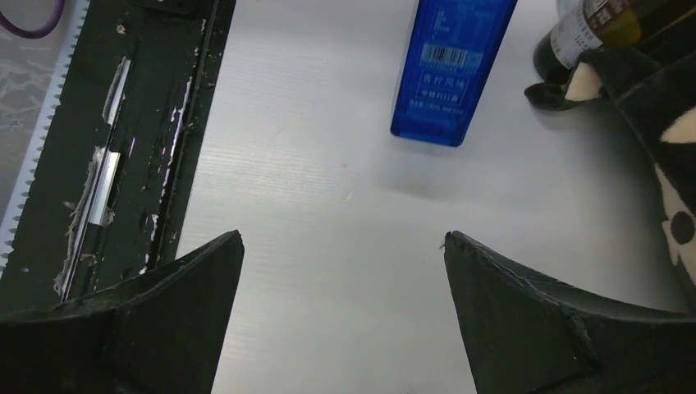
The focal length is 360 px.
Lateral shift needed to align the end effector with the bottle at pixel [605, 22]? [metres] right 0.24 m
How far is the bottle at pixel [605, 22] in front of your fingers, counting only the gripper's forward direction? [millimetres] about 253 mm
